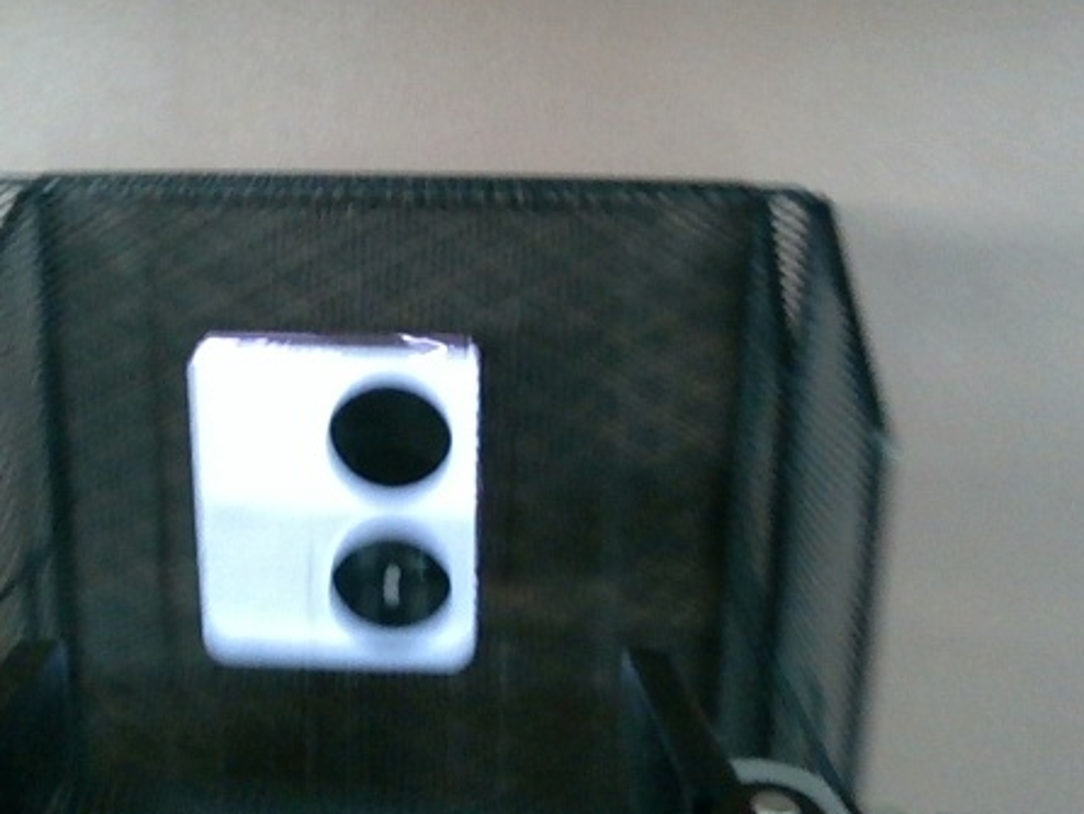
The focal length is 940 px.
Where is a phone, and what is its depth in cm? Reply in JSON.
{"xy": [334, 499], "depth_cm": 30.5}
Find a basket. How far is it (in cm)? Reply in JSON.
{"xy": [820, 470], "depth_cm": 23.9}
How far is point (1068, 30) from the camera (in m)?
0.285
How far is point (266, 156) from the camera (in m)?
0.313
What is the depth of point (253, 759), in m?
0.343
